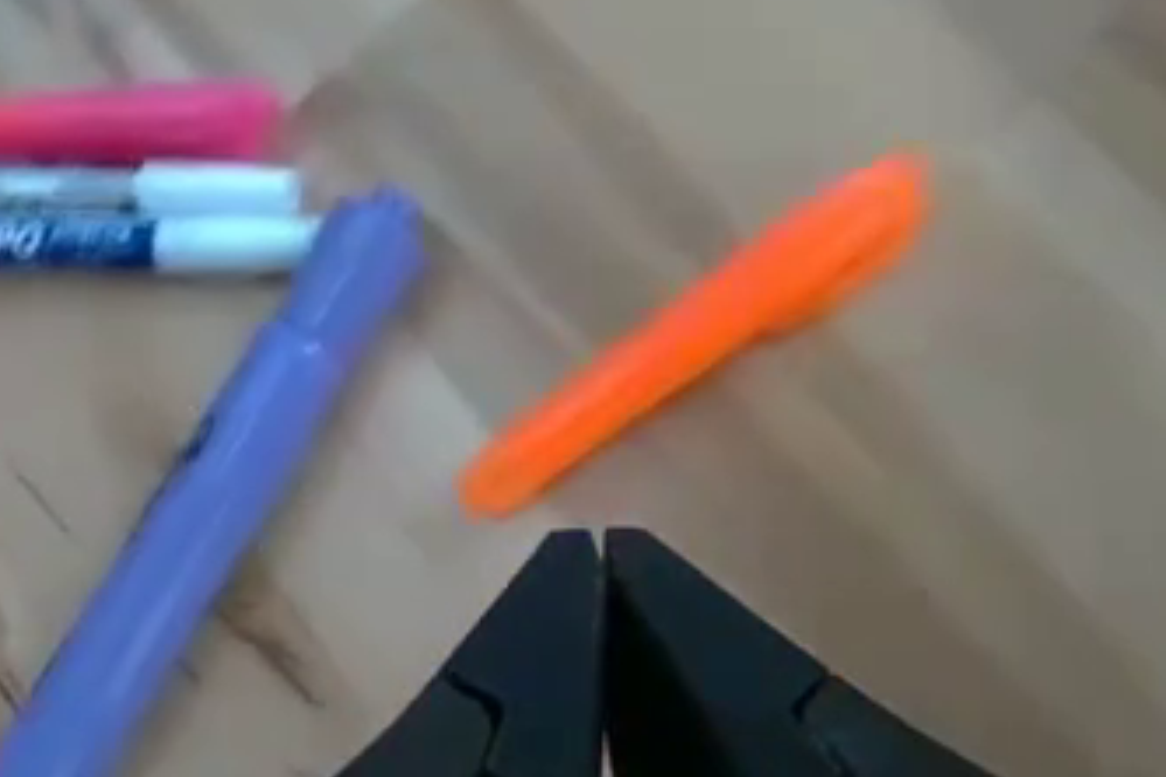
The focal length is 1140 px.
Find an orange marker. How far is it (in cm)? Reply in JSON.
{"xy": [698, 330], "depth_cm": 18.0}
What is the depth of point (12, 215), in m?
0.207
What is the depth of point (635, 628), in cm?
8.4
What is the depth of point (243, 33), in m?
0.215
